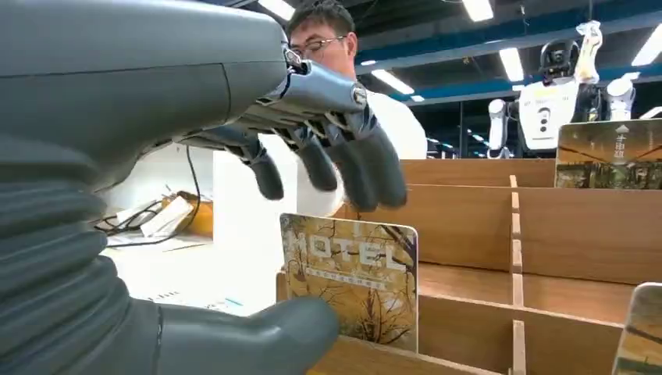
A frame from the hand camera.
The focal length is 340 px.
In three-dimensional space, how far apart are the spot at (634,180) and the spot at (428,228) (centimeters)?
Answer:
Approximately 10.5 cm
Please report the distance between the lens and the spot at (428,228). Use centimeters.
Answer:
Approximately 21.1 cm
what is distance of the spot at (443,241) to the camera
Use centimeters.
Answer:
Approximately 20.7 cm
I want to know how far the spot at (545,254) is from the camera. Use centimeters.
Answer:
Approximately 18.2 cm
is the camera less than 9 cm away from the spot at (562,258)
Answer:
No
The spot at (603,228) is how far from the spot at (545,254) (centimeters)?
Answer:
Approximately 3.0 cm
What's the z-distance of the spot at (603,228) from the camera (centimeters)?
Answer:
Approximately 16.8 cm
